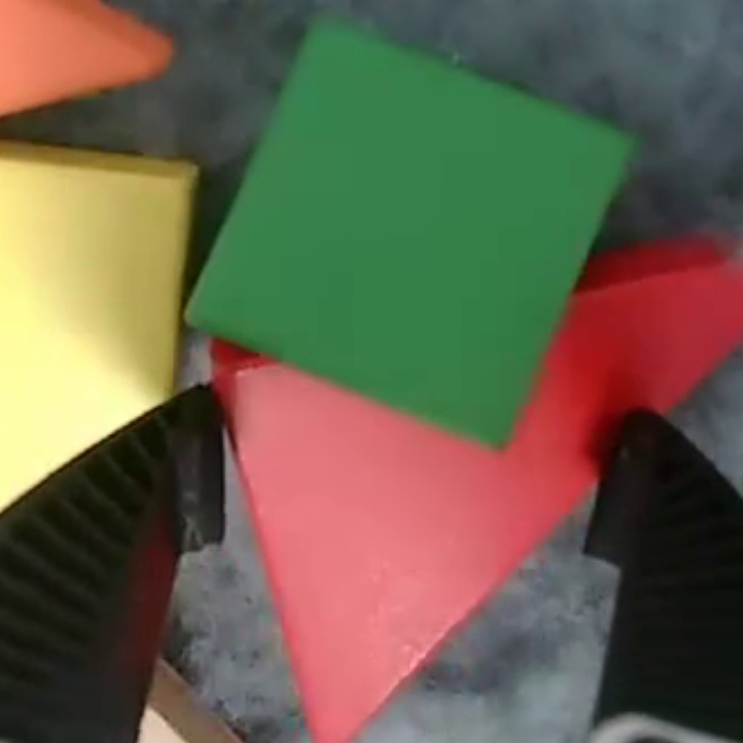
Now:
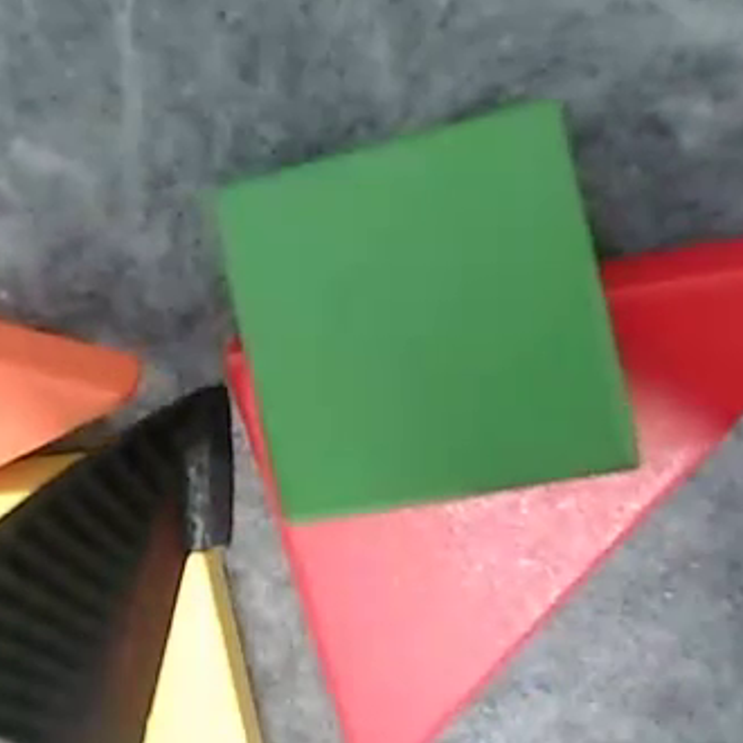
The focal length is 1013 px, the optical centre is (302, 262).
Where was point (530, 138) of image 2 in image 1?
moved
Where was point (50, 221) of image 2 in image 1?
out of view
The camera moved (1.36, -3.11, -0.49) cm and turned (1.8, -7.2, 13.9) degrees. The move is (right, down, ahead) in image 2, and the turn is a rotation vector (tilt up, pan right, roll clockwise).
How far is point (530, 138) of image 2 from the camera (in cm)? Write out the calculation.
In image 1: it moved, so can't triangulate
Depth: about 9.1 cm
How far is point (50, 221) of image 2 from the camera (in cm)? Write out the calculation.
In image 1: out of view, so can't triangulate
Depth: about 12.0 cm
